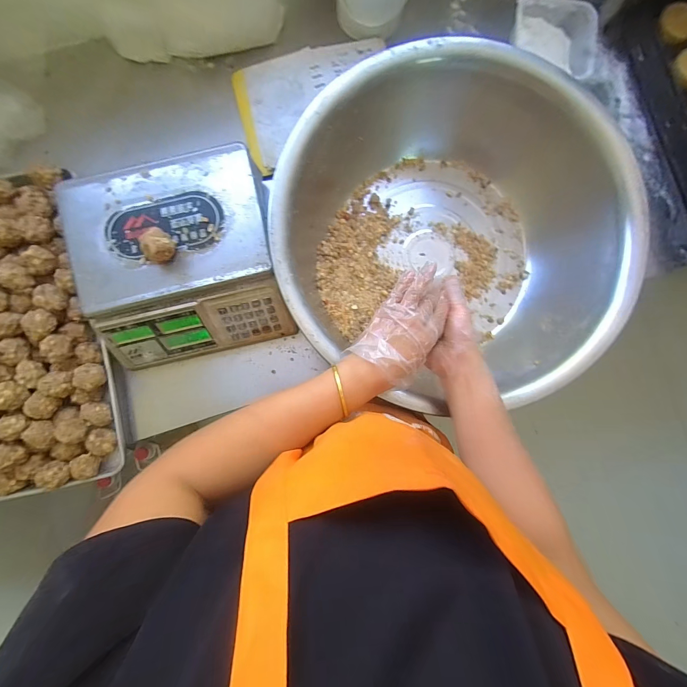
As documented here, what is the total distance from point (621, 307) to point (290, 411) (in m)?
0.51

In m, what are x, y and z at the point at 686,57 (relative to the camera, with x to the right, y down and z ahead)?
(0.639, -0.533, 0.601)

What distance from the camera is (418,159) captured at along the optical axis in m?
0.66

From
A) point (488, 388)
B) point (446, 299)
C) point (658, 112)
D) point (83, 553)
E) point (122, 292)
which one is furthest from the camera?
point (658, 112)

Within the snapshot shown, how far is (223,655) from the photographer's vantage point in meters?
0.15

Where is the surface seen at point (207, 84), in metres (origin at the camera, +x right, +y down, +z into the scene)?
(-0.281, -0.534, 0.665)

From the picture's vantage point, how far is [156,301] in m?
0.53

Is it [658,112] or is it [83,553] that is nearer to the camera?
[83,553]

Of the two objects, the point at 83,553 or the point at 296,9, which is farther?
the point at 296,9

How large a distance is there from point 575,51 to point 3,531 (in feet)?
5.95

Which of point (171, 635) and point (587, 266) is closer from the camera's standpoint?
point (171, 635)

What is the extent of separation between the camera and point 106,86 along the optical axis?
25.57 inches

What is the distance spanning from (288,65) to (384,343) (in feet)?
2.06

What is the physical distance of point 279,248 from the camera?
477 millimetres

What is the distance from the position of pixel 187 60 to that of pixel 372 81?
0.43m

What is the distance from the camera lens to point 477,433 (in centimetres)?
40.2

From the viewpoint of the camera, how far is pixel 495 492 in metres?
0.38

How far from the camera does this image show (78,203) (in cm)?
51.9

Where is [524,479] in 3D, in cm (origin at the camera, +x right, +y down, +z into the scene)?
(20.7, 15.6, 37.0)

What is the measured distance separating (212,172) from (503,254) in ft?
1.86

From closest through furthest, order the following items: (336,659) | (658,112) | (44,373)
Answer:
(336,659)
(44,373)
(658,112)

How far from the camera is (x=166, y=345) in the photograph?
58.8 cm

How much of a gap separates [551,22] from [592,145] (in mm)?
365
